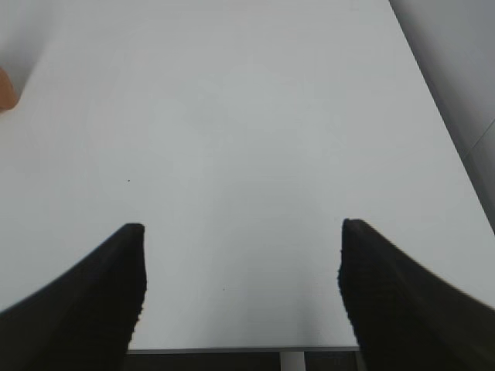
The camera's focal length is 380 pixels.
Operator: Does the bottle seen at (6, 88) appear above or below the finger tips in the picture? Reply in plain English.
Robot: In the picture, the bottle seen at (6, 88) is above the finger tips.
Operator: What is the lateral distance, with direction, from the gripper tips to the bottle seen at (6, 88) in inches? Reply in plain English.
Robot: Measured sideways from the fingers, the position of the bottle seen at (6, 88) is 10.5 inches left.
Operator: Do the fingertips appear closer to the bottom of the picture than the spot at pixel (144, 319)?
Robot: No.
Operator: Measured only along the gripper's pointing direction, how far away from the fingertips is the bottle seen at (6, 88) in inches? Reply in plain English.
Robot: The approach-axis offset between the TCP and the bottle seen at (6, 88) is 13.6 inches.
